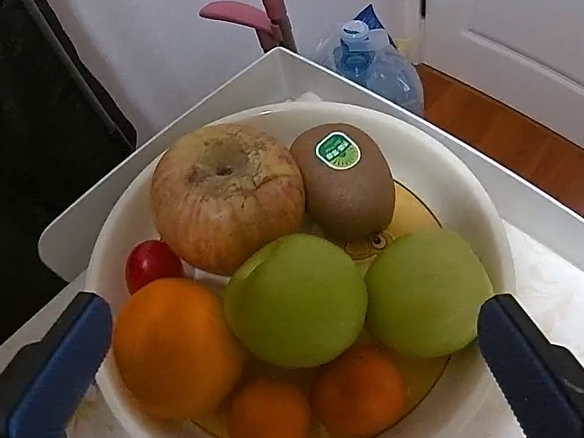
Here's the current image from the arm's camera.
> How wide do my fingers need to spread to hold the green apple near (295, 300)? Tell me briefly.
It measures about 5.1cm.
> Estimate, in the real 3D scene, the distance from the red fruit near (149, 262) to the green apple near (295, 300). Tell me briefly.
8.5cm
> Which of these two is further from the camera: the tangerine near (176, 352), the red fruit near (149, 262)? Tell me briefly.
Farther: the red fruit
